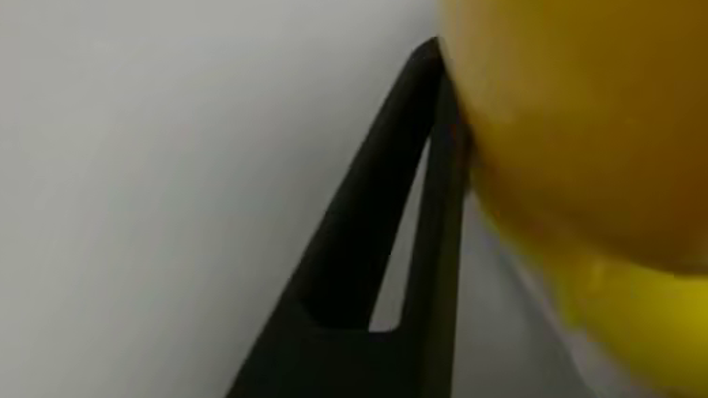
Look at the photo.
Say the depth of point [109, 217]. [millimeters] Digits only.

194

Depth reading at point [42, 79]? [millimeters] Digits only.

210

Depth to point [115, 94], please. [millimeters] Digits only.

204

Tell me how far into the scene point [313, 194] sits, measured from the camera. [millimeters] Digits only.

185

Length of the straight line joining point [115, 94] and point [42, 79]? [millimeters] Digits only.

18

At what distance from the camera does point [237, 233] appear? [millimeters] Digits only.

186

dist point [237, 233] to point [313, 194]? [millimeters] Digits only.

16

